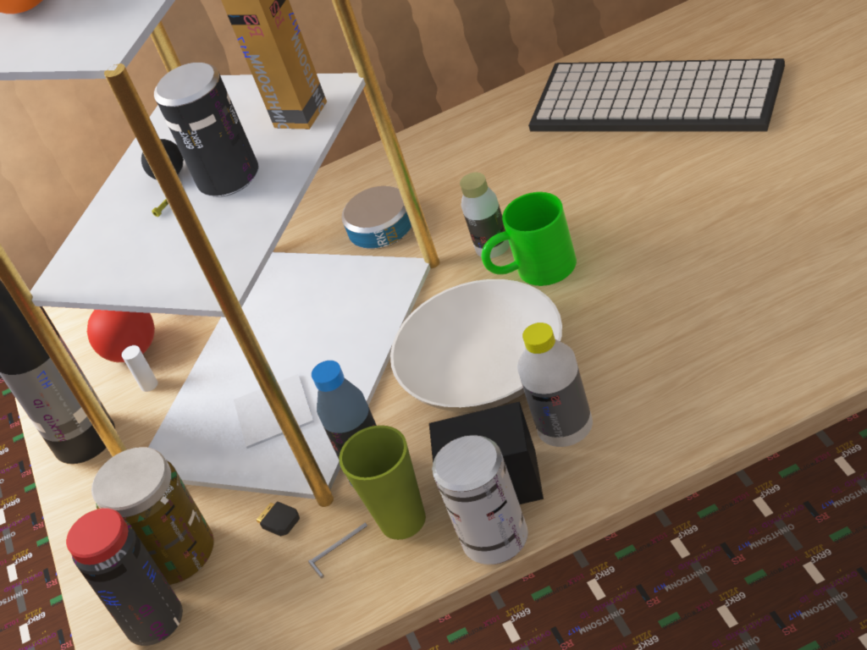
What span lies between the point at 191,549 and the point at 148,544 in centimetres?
5.0

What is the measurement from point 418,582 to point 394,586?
0.081 ft

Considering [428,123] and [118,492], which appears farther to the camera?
[428,123]

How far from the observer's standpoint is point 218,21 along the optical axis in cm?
188.0

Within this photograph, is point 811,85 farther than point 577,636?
No

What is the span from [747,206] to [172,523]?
73.6 centimetres

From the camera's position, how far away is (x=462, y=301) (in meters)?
1.65

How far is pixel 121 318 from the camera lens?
1.72 metres

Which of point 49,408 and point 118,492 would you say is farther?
point 49,408

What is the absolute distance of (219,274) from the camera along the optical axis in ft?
4.28

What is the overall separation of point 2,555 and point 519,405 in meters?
1.60

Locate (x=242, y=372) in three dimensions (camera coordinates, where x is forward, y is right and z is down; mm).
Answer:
(1692, -219, 55)

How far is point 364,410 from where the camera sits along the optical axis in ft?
4.80

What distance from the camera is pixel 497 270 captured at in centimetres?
167.2

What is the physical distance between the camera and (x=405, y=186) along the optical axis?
65.43 inches

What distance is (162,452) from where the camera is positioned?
163.3 centimetres

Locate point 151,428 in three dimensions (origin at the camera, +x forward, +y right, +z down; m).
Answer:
(1.677, -0.321, 0.118)
